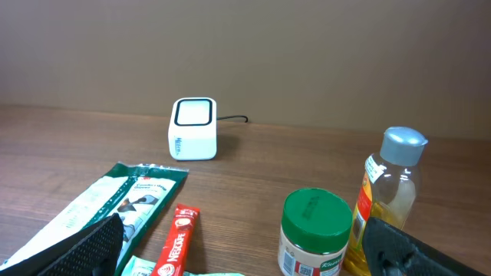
A rangefinder aimed at the white box scanner accidentally measured the thin red packet @ (171, 263) instead. Is the resulting reading for the white box scanner too low or too high?
A: too high B: too low
B
Which side edge of the image, right or left, would the thin red packet @ (171, 263) reach if pushed sideways along the longest route out?
A: left B: right
B
Assuming they are the same real size, which would fill less of this camera's frame, the yellow bottle @ (391, 184) or the white box scanner?
A: the yellow bottle B: the white box scanner
B
If the gripper were directly over the yellow bottle @ (391, 184) but should be over the white box scanner, which way should it shift to correct the error, left or right?
A: left B: right
A
For a viewer looking at a mirror reflection of this photo, which item sits on the left-hand side, the yellow bottle @ (391, 184) or the thin red packet @ (171, 263)?
A: the thin red packet B: the yellow bottle
B
If a scanner read this picture from top to bottom, which of the yellow bottle @ (391, 184) or the white box scanner would get scanned last?
A: the yellow bottle B: the white box scanner
A
